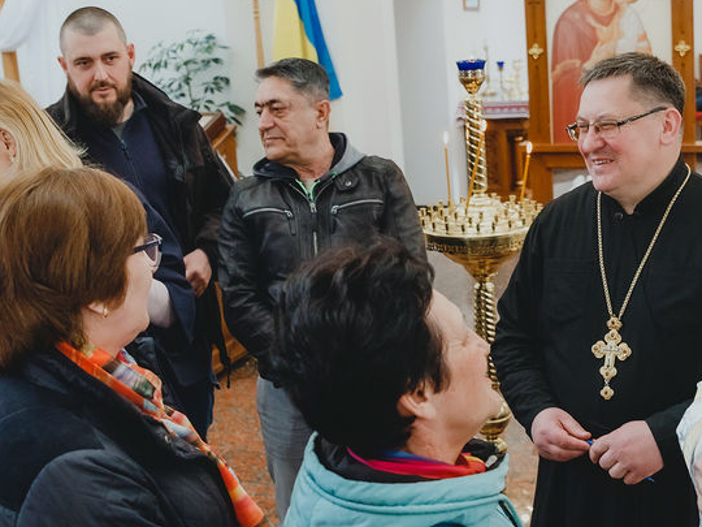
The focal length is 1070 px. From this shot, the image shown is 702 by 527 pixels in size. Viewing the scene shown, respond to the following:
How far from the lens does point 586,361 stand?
2528 millimetres

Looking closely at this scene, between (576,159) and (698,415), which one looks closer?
(698,415)

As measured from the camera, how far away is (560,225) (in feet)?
8.87

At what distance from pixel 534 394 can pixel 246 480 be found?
2.41 metres

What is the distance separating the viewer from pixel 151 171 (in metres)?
3.91

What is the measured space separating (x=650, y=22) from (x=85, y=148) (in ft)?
15.1

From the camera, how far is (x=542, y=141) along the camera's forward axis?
729cm

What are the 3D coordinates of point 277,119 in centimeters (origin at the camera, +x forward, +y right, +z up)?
(335, -22, 44)

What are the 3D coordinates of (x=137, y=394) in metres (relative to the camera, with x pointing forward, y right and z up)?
(1.77, -0.33, -0.21)

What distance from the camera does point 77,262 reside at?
1.76 m

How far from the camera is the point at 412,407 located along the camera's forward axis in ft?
4.63

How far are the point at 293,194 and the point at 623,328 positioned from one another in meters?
1.29

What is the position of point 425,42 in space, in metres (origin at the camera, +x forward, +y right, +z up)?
(11.12, 0.78, 2.28)

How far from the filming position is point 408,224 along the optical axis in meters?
3.48

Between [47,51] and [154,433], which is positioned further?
[47,51]

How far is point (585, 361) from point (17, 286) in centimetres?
134

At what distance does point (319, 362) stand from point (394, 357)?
97mm

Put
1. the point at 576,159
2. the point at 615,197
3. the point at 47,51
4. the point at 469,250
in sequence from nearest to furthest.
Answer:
the point at 615,197, the point at 469,250, the point at 576,159, the point at 47,51

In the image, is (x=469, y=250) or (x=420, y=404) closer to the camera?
(x=420, y=404)

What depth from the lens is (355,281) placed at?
1413 millimetres

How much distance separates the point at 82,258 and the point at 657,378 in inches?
52.8

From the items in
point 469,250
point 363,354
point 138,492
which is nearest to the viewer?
point 363,354

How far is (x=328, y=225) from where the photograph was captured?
3391mm
